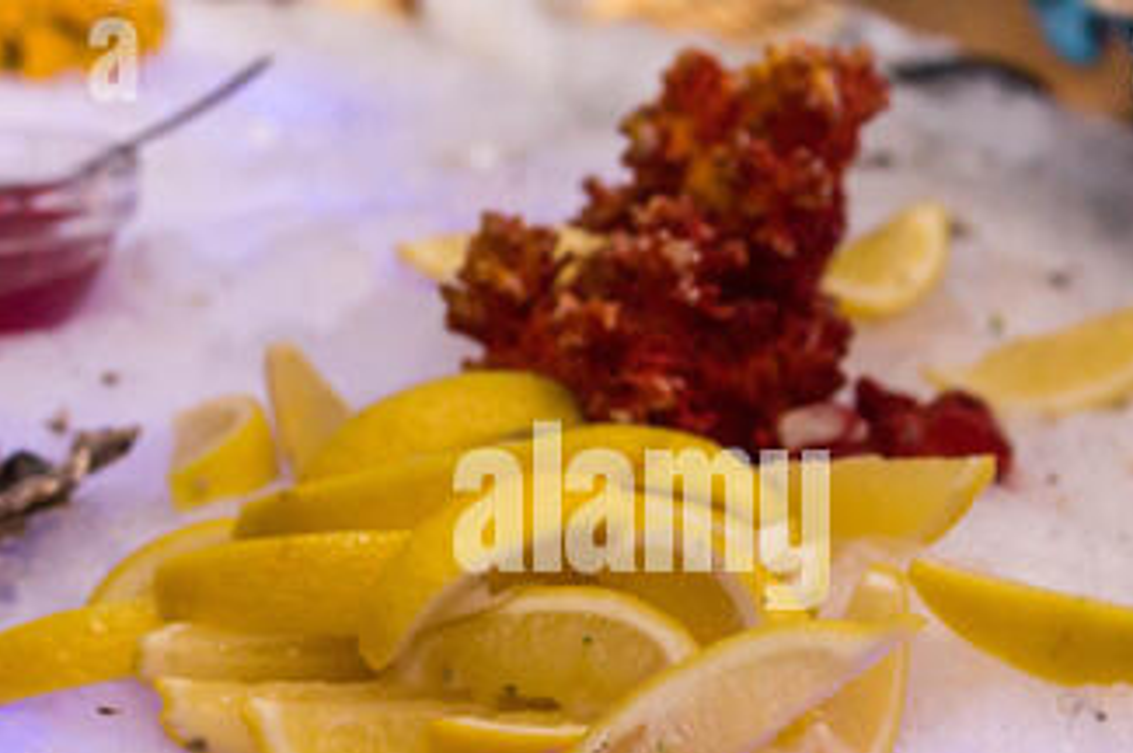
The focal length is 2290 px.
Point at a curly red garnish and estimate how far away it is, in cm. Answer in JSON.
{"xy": [709, 270], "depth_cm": 56.3}
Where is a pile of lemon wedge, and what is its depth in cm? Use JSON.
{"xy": [559, 681], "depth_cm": 46.7}
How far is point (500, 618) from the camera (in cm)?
46.5
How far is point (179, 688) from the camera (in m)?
0.466
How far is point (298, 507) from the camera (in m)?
0.497
